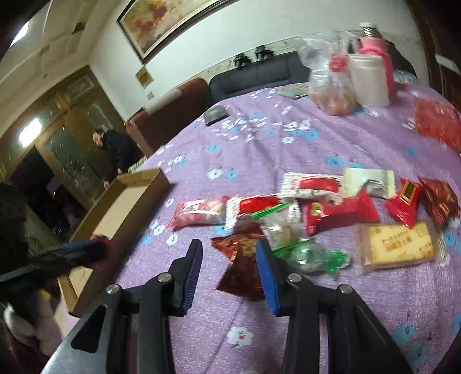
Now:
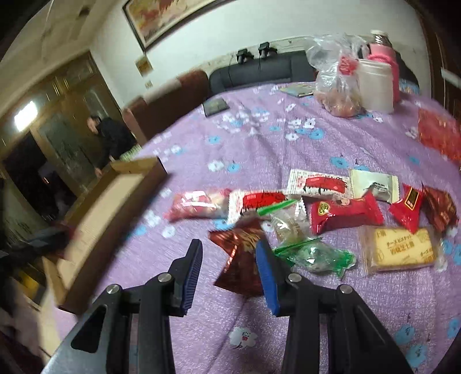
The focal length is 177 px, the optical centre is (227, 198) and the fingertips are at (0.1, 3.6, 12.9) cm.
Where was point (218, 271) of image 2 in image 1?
[218, 274]
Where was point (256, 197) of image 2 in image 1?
[251, 202]
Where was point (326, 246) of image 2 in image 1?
[318, 247]
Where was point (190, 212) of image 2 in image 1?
[191, 220]
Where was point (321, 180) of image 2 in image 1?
[314, 181]
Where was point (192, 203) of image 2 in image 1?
[192, 211]
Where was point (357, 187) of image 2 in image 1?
[351, 186]
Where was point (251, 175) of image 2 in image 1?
[248, 180]
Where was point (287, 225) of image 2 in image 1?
[280, 228]
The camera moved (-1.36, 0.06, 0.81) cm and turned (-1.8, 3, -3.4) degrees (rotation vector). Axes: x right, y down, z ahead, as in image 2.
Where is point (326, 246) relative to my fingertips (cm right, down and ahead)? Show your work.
In image 1: (318, 247)
Lens distortion: too large to triangulate
Estimated depth ≈ 11.2 cm
Right of the camera ≈ 7.2 cm
Down from the camera ≈ 3.6 cm
Offset = (right, down, depth) - fingertips = (7.2, 3.6, 11.2) - (0.1, 3.6, 12.9) = (7.1, 0.0, -1.7) cm
Would the fingertips close on that exact spot? no
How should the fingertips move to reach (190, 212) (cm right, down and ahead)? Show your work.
In image 1: (191, 220)
Lens distortion: small
Without the rotation = (191, 220) rotated by (1.8, -3, 3.4) degrees = (180, 212)
Shift in x = 180 - 190 = -10 px
Pixels from centre = 180 - 227 = -47 px
Depth = (focal length * move right - pixels from centre * move ahead) / shift = (177 * (-1.36) - (-47) * 0.81) / (-10) = (-240.72 - (-38.07)) / (-10) = -202.65 / (-10) = 20.3 cm
Right of the camera = (x - centre x) * depth / focal length = (190 - 227) * 20.3 / 177 = -4.2 cm
Down from the camera = (y - centre y) * depth / focal length = (212 - 198) * 20.3 / 177 = 1.6 cm
Offset = (right, down, depth) - fingertips = (-4.2, 1.6, 20.3) - (0.1, 3.6, 12.9) = (-4.3, -2.0, 7.4) cm
Would the fingertips close on that exact spot? no
